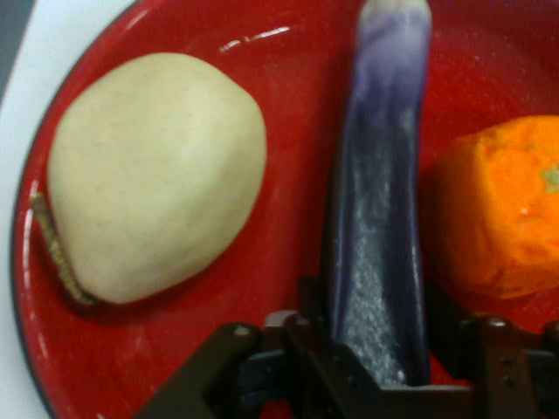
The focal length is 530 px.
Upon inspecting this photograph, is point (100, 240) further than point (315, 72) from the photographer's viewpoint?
No

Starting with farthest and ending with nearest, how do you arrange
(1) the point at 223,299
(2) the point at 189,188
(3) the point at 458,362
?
(1) the point at 223,299 > (2) the point at 189,188 > (3) the point at 458,362

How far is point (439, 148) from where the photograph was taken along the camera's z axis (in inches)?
8.80

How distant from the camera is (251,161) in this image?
7.55 inches

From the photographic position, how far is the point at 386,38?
0.190 meters

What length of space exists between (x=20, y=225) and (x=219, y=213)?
0.243 ft

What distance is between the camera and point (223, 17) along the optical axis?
0.237 meters

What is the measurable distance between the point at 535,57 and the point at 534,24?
13 millimetres

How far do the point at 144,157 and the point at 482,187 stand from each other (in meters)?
0.110

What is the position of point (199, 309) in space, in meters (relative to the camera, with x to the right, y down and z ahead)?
(-0.033, 0.041, 0.217)

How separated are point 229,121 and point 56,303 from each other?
94 millimetres

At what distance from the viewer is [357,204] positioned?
0.559ft

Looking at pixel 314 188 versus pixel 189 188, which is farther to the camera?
pixel 314 188

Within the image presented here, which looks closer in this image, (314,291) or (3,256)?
(314,291)

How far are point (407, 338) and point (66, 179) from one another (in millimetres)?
122

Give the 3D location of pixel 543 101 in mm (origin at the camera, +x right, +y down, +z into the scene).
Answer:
(108, -44, 219)

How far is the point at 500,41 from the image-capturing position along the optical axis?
224 mm

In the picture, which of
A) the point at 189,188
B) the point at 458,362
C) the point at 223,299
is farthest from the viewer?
the point at 223,299

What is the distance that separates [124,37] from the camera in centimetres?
21.7

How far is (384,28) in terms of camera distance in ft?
0.628

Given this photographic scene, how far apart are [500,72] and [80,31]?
193 mm

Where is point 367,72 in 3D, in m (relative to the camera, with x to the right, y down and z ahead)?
(0.031, -0.048, 0.187)

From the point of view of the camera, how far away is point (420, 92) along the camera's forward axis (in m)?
0.189
